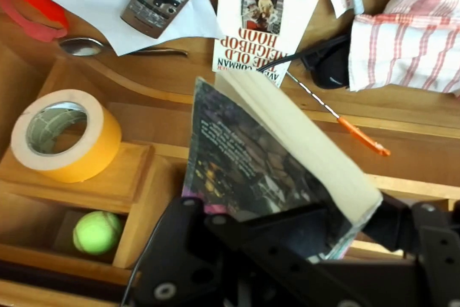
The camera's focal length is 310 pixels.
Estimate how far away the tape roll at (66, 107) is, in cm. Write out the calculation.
True size ≈ 12.7 cm
Edges: (31, 104), (99, 172)
Apparent size = sqrt((99 - 31)^2 + (172 - 104)^2) = 96 px
Distance = focal length * true size / apparent size = 310 * 12.7 / 96 = 41.0 cm
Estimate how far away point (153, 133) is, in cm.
62.2
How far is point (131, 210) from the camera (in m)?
0.420
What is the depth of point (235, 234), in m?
0.103
